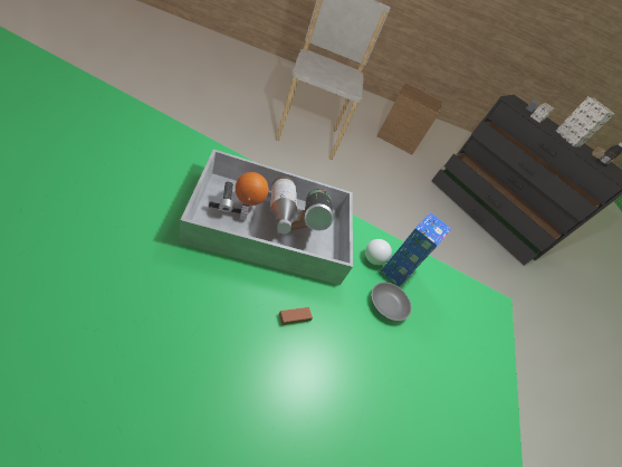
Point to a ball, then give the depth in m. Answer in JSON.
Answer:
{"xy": [378, 251], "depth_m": 0.866}

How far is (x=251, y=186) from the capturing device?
0.81 metres

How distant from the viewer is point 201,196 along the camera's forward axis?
0.85 metres

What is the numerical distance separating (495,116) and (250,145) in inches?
62.90

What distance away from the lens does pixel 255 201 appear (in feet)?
2.73

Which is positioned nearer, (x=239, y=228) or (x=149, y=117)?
(x=239, y=228)

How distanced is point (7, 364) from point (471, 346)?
35.64 inches

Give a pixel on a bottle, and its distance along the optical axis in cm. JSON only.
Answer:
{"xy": [284, 203], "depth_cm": 79.0}

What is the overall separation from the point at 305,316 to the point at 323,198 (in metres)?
0.28

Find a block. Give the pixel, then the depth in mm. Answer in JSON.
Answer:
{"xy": [295, 315], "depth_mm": 719}

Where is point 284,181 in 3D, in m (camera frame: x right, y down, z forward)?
(-0.069, -0.130, 0.879)

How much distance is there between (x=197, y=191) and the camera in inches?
30.53

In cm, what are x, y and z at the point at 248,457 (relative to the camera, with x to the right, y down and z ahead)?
(-9.9, 35.3, 54.2)

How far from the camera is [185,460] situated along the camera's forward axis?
1.686ft

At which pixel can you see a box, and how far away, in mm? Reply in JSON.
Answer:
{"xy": [415, 248], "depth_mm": 809}

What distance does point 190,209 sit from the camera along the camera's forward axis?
0.75 m

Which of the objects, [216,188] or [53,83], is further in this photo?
[53,83]

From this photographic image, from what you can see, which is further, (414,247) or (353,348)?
(414,247)

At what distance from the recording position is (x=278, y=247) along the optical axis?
74.9 cm

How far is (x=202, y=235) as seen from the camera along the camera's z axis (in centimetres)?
73.8

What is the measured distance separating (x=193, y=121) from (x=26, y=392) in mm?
1940
